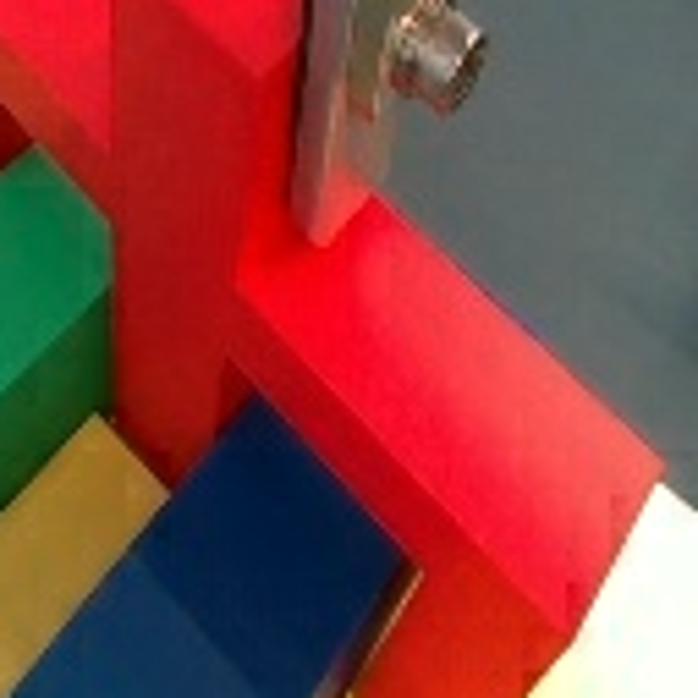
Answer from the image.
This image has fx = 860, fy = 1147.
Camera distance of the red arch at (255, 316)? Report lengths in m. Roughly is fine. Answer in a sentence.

Relative to the camera, the red arch at (255, 316) sits at a depth of 0.14 metres.

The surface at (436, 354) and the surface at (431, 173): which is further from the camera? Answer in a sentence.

Between the surface at (431, 173) and the surface at (436, 354), the one that lies farther from the camera is the surface at (431, 173).

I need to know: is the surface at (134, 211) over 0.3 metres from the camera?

no

